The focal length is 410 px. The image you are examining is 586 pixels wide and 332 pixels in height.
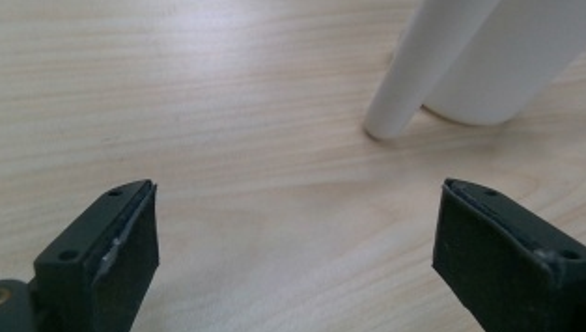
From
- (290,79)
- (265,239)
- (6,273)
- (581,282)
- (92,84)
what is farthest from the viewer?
(290,79)

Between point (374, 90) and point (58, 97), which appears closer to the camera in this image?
point (58, 97)

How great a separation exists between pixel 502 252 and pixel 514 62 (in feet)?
0.402

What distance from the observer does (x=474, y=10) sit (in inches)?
5.18

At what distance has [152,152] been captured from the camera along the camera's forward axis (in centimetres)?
15.4

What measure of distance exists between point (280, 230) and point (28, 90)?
4.62 inches

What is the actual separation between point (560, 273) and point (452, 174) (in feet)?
0.405

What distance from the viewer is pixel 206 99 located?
0.178m

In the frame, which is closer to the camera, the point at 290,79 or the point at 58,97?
the point at 58,97

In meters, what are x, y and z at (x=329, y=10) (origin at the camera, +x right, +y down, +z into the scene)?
(0.021, -0.092, 0.244)

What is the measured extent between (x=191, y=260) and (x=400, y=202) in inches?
3.45

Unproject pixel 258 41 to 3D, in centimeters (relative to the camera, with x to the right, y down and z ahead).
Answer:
(-1.8, -6.4, 21.0)

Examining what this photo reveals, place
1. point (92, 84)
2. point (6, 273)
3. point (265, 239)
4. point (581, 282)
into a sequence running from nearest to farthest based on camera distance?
point (581, 282)
point (6, 273)
point (265, 239)
point (92, 84)

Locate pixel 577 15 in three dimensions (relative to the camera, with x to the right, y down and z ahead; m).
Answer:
(0.102, -0.054, 0.156)

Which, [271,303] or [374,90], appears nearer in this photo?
[271,303]

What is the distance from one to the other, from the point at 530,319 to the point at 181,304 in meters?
0.093

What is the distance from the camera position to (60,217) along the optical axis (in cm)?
12.9

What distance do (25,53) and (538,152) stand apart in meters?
0.245

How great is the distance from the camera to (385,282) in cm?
14.6

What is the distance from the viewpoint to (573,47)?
0.560 feet

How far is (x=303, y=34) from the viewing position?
8.82 inches

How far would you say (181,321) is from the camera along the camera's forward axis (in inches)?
4.74

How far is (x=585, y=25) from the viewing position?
160 mm
